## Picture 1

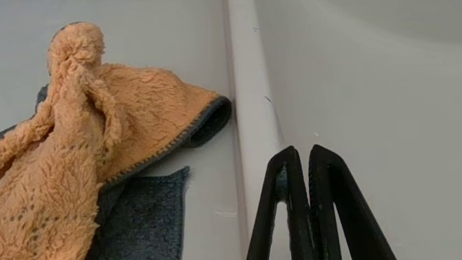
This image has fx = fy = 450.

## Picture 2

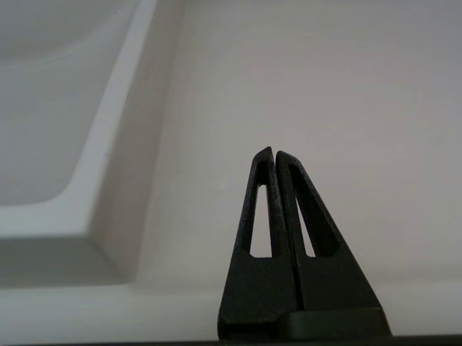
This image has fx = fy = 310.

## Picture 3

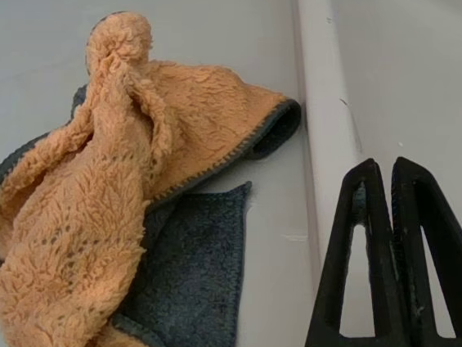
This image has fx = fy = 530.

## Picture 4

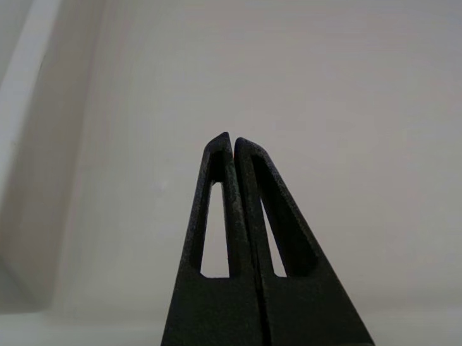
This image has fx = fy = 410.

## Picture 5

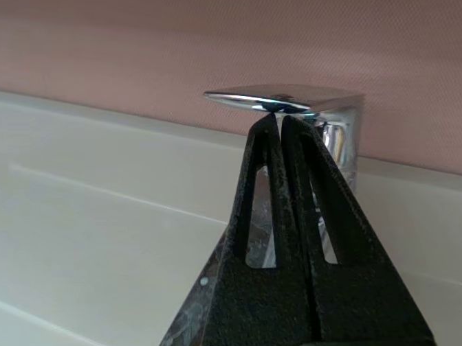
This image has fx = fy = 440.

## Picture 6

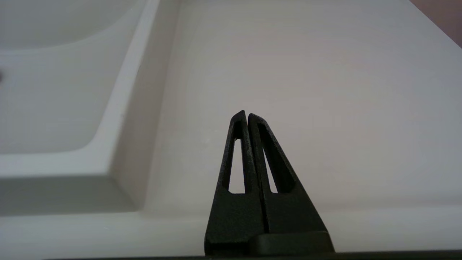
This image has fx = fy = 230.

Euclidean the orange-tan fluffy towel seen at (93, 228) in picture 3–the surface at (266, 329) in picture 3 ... 72 millimetres
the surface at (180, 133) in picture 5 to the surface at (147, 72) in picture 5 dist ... 47 millimetres
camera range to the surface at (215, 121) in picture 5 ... 294 millimetres
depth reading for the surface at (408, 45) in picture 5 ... 209 millimetres
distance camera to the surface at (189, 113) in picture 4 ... 267 millimetres
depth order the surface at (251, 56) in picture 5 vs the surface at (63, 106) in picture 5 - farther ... the surface at (63, 106) in picture 5
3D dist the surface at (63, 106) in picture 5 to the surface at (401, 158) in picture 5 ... 248 millimetres
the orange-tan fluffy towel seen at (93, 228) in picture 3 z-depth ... 191 millimetres
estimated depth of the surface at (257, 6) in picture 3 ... 359 millimetres
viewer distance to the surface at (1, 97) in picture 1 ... 311 millimetres
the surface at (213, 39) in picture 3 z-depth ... 342 millimetres
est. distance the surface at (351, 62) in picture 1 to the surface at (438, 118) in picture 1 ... 82 millimetres
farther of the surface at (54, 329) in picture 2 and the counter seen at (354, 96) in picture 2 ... the counter seen at (354, 96) in picture 2
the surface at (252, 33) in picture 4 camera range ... 317 millimetres
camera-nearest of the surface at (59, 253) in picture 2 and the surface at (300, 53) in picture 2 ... the surface at (59, 253) in picture 2
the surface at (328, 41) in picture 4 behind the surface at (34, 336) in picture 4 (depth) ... 129 millimetres
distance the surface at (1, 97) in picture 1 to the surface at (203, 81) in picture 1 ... 133 millimetres
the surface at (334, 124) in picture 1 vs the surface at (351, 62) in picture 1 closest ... the surface at (334, 124) in picture 1
